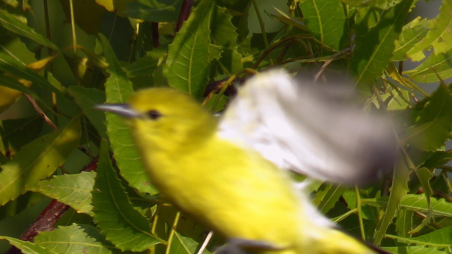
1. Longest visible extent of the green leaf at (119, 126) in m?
around 0.061 m
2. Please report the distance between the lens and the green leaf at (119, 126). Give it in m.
Maybe 0.368 m.
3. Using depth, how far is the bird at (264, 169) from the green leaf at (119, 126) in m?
Just about 0.085 m.
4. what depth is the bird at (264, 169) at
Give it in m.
The camera is 0.304 m from the bird at (264, 169).
